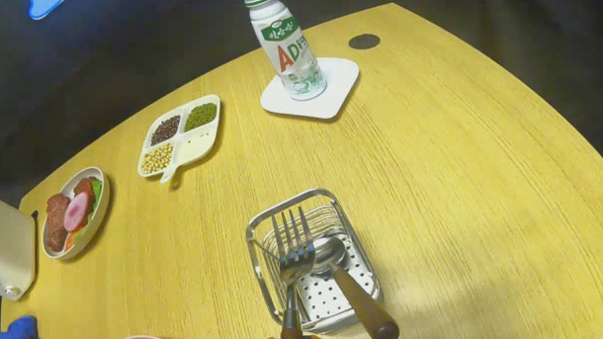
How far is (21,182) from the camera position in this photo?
69.6 centimetres

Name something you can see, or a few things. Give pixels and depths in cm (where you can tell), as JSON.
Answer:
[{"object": "wire cutlery holder", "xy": [272, 281]}, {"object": "bottle", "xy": [284, 43], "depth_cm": 38.7}, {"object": "white coaster", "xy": [336, 93], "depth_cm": 44.8}]

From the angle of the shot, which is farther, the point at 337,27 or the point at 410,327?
the point at 337,27

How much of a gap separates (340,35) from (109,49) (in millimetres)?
471

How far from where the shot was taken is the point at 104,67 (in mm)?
577

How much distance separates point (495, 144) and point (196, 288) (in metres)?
0.384

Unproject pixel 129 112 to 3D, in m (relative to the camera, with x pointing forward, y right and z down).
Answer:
(0.680, -0.401, -0.169)

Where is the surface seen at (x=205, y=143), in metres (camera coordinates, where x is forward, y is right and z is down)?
(0.476, -0.145, -0.048)

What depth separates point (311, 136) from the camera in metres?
0.424

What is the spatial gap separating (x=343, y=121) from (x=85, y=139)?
0.654 m

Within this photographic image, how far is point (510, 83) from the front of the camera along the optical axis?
37.1 cm

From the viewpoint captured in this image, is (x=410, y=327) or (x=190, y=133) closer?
(x=410, y=327)

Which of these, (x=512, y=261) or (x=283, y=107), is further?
(x=283, y=107)

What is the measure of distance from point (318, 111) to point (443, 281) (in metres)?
0.292

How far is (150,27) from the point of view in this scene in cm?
54.7

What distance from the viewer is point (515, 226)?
24.9 cm

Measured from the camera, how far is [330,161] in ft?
1.252

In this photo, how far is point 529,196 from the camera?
0.262 m
